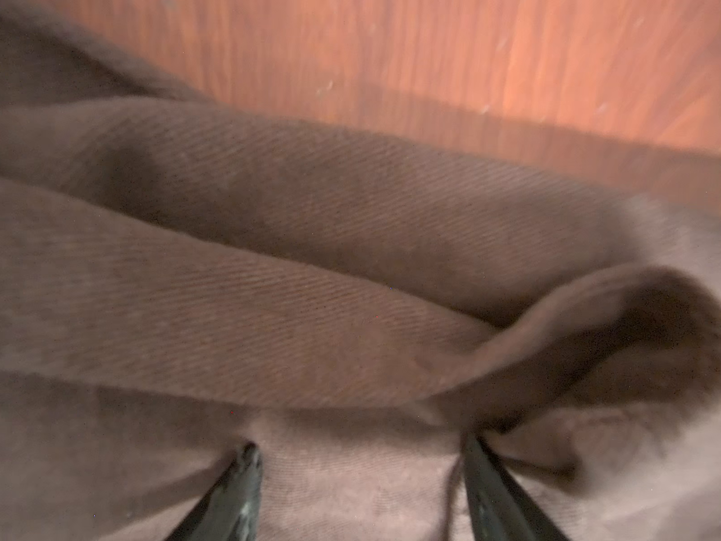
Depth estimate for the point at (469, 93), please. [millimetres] It's about 84 millimetres away.
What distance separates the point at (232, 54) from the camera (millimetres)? It's about 71 millimetres away.
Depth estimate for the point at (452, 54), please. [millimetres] Approximately 80 millimetres.
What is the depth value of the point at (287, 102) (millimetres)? It's 75 millimetres away.
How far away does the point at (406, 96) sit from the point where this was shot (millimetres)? It's roughly 81 millimetres from the lens.
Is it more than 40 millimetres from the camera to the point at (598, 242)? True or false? True
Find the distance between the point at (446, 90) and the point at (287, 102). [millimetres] approx 42 millimetres
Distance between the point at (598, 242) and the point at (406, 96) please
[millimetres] Roughly 67 millimetres in a straight line.
